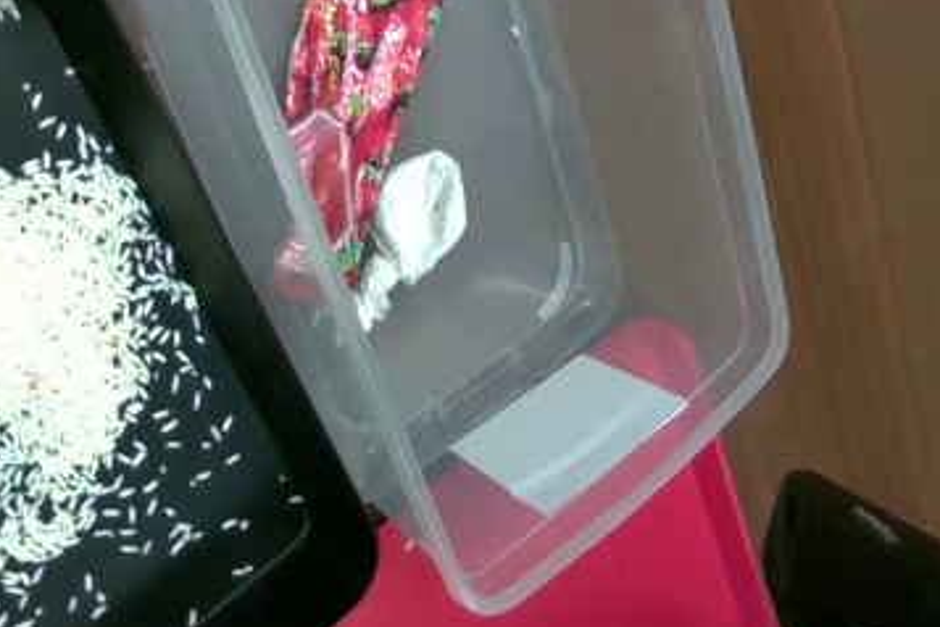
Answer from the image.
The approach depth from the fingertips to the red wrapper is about 264mm.
